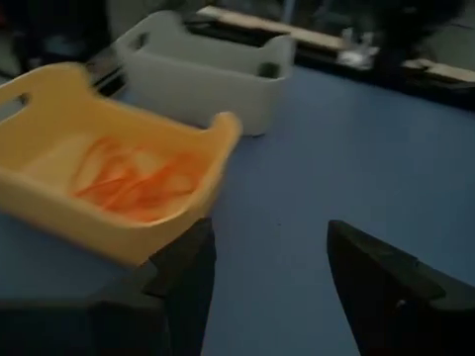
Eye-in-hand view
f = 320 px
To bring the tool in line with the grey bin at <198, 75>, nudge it left.
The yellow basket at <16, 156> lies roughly 29.3 cm from the fingertips.
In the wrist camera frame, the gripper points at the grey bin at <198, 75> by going up.
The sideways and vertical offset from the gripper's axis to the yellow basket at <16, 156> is 22.4 cm left and 2.4 cm down.
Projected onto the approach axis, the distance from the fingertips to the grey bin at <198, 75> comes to 26.6 cm.
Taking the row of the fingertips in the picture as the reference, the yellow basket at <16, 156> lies above it.
